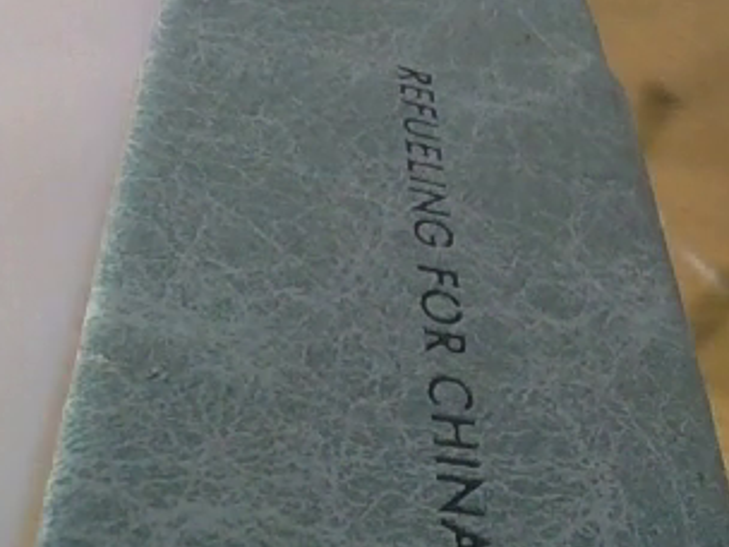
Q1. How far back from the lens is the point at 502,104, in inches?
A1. 4.8

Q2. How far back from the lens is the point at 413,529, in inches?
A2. 3.1

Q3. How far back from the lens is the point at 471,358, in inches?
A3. 3.7

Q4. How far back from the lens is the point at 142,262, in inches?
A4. 3.5

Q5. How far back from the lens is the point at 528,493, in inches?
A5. 3.3

